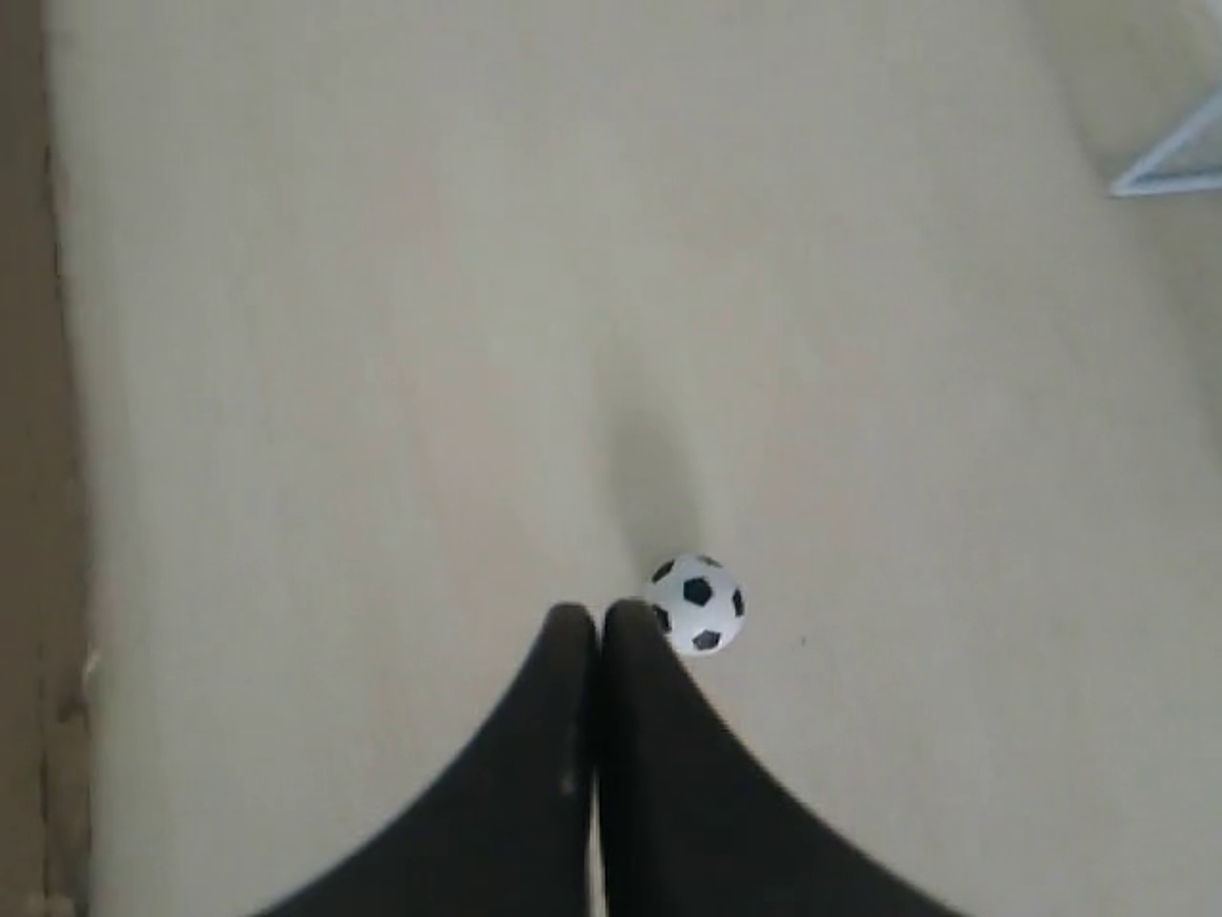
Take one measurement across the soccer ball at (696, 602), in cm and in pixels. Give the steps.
True size ≈ 3.5 cm
Edge pixels: (668, 560), (724, 644)
Size in pixels = √((724 - 668)² + (644 - 560)²) = 101 px
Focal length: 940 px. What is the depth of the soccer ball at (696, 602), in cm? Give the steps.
Depth = focal length · true size / size in pixels = 940 · 3.5 / 101 = 32.6 cm
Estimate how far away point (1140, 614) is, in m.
0.387
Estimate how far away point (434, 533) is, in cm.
35.3
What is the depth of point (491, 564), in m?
0.352
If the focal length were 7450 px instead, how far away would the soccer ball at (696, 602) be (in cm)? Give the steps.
Depth = focal length · true size / size in pixels = 7450 · 3.5 / 101 = 258.2 cm
